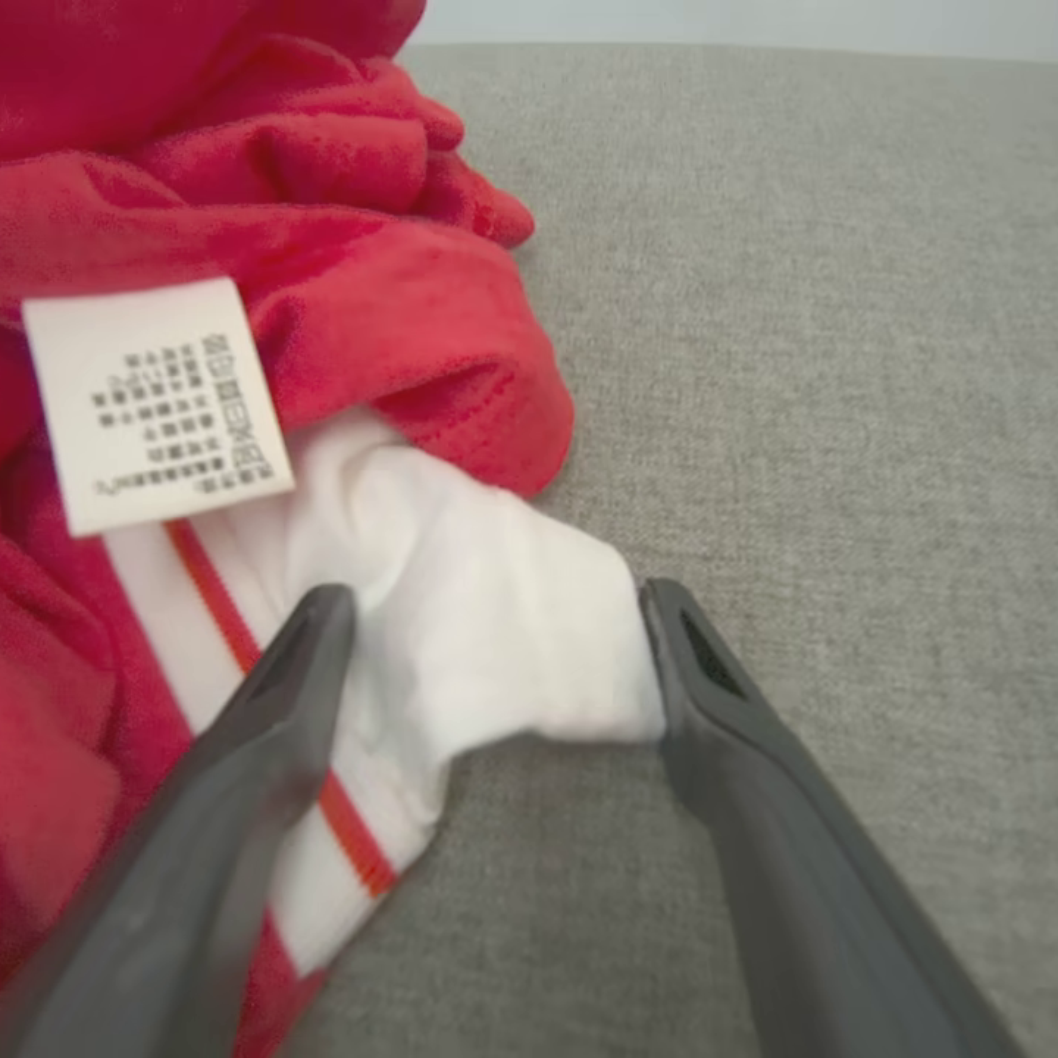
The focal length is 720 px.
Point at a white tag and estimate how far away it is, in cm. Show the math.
Position in the image: (149, 372)
Opposite edges: (47, 421), (262, 374)
Apparent size = √((262 - 47)² + (421 - 374)²) = 220 px
Actual size ≈ 2.6 cm
Distance = focal length × actual size / apparent size = 720 × 2.6 / 220 = 8.5 cm
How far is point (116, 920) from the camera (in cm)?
6.1
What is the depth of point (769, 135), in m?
0.191
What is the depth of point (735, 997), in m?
0.082
